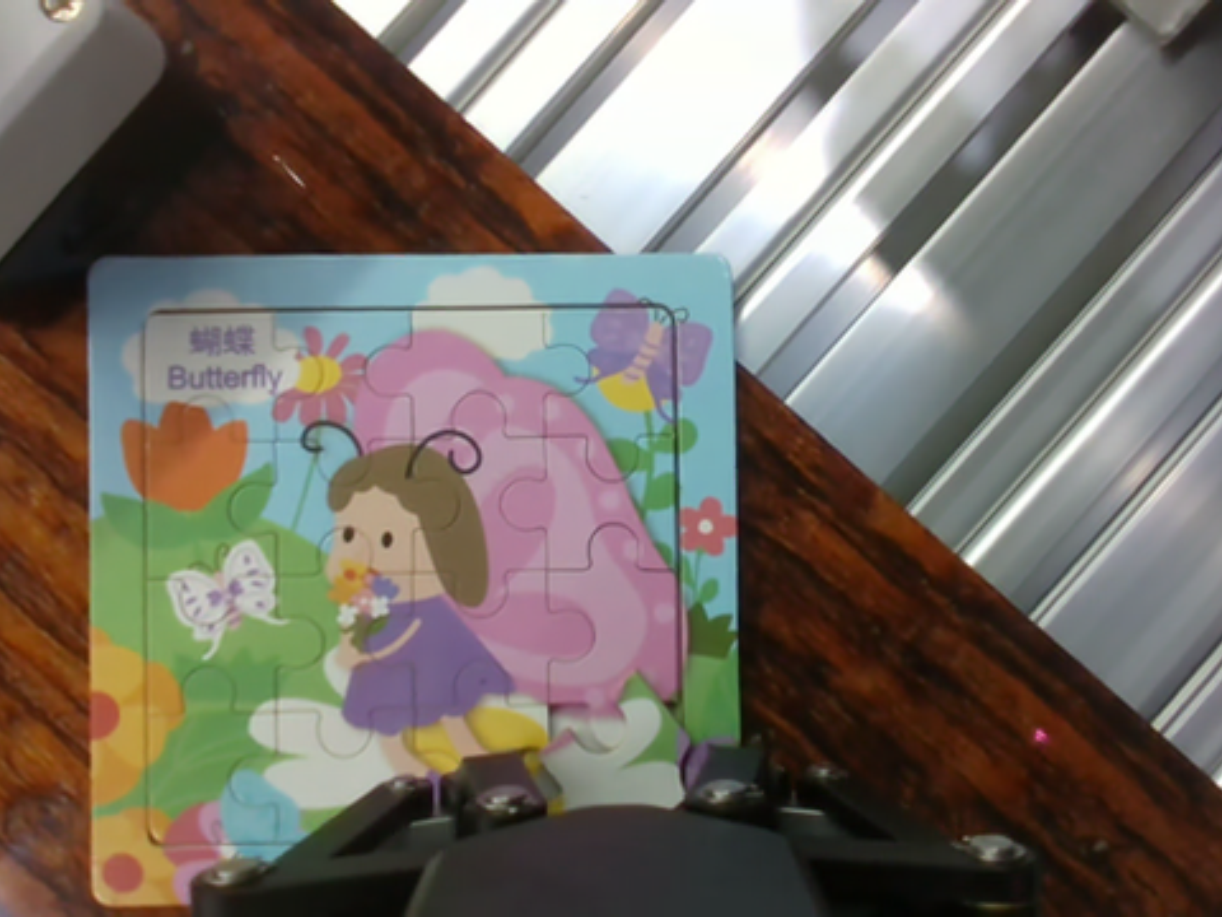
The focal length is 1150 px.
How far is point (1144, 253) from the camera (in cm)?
27.7
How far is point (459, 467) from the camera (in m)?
0.265
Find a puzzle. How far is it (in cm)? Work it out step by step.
Position in the image: (416, 436)
Endpoints: (93, 582), (734, 572)
Apparent span = √((734 − 93)² + (582 − 572)²) = 641 px
True span ≈ 14.7 cm
Depth = focal length × true span ÷ apparent span = 1150 × 14.7 ÷ 641 = 26.4 cm
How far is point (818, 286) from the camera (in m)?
0.275
